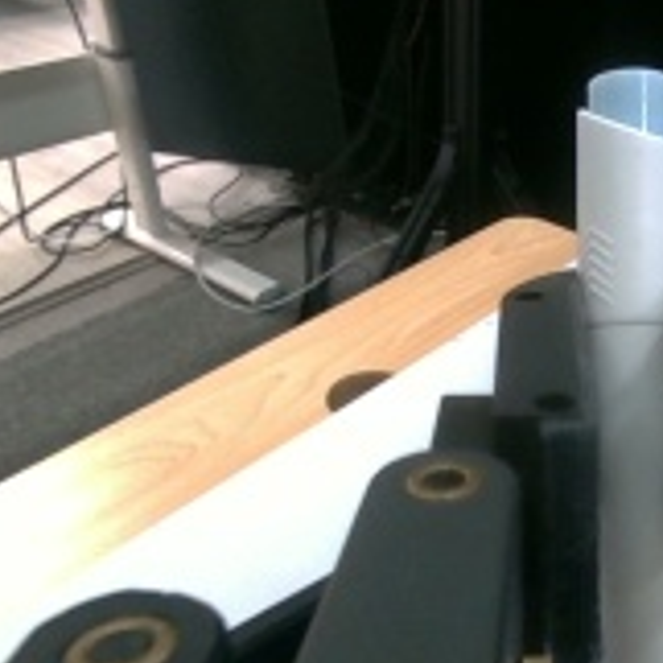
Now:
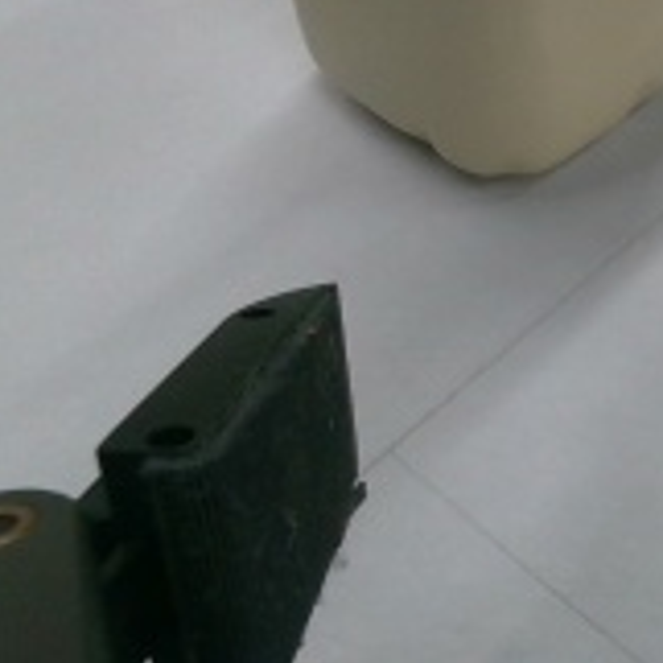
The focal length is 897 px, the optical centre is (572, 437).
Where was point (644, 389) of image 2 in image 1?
out of view
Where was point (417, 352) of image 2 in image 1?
out of view
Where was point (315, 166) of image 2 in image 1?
out of view
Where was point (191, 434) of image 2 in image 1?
on the gripper
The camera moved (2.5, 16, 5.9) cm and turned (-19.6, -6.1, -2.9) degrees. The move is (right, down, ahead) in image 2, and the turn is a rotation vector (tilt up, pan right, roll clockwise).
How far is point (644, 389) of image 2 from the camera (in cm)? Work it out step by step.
Match in image 1: out of view, so can't triangulate
Depth by eye ≈ 18.3 cm
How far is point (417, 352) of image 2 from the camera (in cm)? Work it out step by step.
Match in image 1: out of view, so can't triangulate
Depth by eye ≈ 18.5 cm
